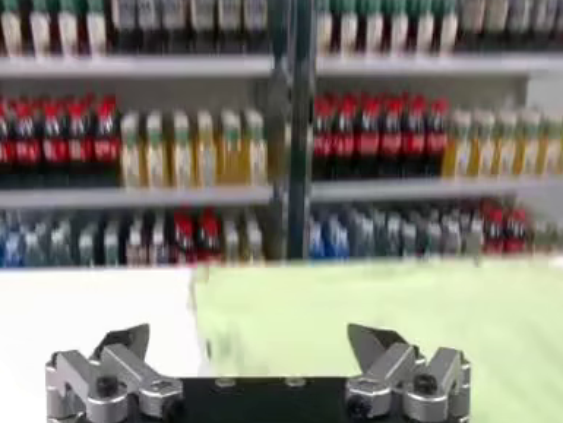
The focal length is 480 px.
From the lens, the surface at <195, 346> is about 43cm away.
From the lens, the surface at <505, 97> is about 150cm away.
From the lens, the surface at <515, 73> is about 148cm away.
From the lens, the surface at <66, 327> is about 44cm away.
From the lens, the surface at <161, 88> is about 130cm away.
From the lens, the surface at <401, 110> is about 128cm away.
